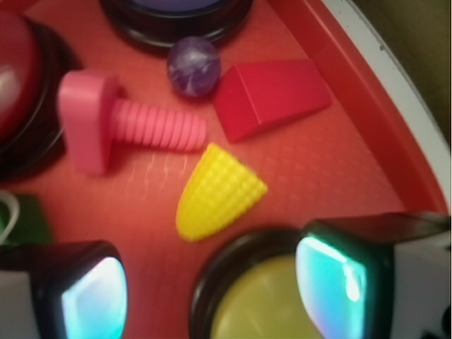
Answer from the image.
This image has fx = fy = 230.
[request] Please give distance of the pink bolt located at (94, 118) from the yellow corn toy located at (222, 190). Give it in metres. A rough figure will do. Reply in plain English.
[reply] From the pink bolt located at (94, 118) to the yellow corn toy located at (222, 190) it is 0.05 metres.
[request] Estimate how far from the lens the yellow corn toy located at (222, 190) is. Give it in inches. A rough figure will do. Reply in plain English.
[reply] The yellow corn toy located at (222, 190) lies at roughly 4 inches from the camera.
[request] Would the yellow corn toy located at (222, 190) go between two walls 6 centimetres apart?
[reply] yes
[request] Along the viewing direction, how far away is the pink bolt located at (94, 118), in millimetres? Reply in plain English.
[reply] Measured from the camera, the pink bolt located at (94, 118) is 80 millimetres away.
